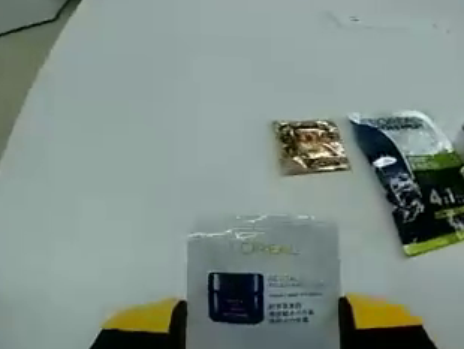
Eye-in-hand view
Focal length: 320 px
Q1. Jaw opening for the gold packet at column 310, row 144 (meters)? No need to be exact. Leave out the unit.
A1. 0.06

